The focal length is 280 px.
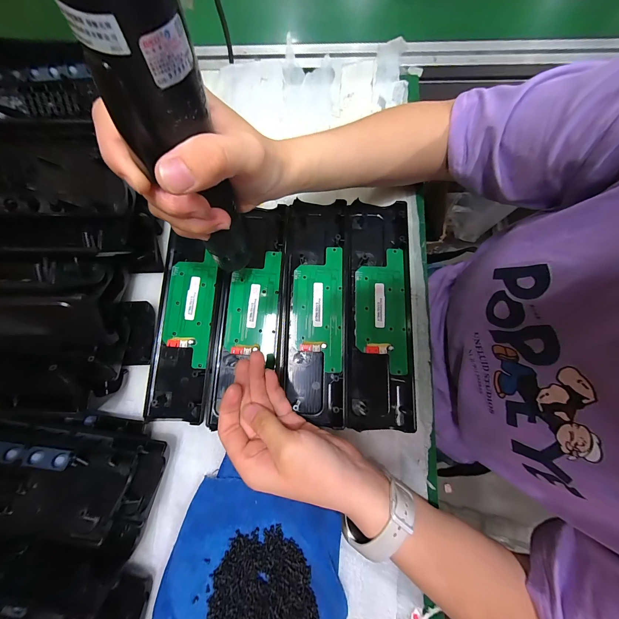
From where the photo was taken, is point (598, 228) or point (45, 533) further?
point (45, 533)

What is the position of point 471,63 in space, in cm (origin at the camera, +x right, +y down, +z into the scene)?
(21.9, -33.2, 38.0)

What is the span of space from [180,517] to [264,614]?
0.377 ft

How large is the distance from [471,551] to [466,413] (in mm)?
117

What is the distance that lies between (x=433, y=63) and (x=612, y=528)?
523mm

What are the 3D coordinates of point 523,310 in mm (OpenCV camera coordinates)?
(173, 1, 227)

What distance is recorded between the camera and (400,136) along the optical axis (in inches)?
9.94

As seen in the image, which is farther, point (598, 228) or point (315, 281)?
point (315, 281)

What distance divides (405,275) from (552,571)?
28.1 cm

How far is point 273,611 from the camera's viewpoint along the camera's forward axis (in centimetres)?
25.4

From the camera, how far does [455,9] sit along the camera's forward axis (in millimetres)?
875

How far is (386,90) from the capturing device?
0.37 m

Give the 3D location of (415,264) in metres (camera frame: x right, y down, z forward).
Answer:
(0.124, -0.052, 0.330)

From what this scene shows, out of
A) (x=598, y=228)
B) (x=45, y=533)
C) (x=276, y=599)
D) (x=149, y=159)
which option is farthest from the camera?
(x=276, y=599)

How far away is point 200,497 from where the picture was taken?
10.87 inches

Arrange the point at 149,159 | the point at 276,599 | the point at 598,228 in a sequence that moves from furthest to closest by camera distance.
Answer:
the point at 276,599
the point at 598,228
the point at 149,159

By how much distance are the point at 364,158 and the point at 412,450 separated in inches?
11.32

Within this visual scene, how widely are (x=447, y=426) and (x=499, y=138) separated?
0.34 meters

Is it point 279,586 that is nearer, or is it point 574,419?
point 574,419

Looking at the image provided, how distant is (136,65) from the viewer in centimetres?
10.2

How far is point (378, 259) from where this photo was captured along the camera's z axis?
1.063ft

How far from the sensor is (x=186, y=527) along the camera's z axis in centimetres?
26.9

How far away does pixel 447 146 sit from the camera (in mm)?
277
